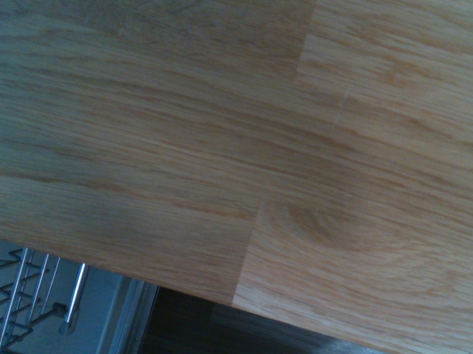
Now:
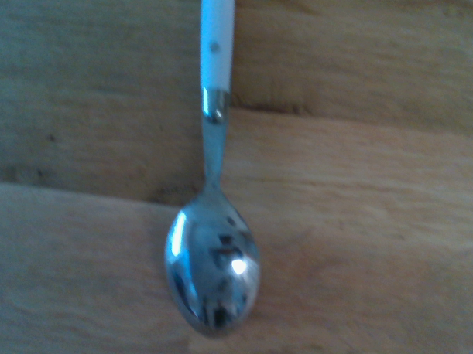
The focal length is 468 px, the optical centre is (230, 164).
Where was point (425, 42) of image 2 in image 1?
out of view
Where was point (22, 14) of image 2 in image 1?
out of view
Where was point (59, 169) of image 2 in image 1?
out of view
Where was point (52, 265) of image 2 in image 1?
out of view
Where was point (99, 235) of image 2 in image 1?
out of view
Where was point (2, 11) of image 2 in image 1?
out of view
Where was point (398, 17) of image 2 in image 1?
out of view
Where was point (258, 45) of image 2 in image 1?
out of view
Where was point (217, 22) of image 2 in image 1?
out of view
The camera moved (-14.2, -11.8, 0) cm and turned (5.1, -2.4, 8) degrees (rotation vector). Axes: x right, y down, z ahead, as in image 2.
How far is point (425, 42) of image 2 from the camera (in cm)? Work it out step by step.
In image 1: out of view, so can't triangulate
Estimated depth ≈ 23.9 cm
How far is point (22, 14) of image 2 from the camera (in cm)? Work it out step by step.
In image 1: out of view, so can't triangulate
Estimated depth ≈ 26.2 cm
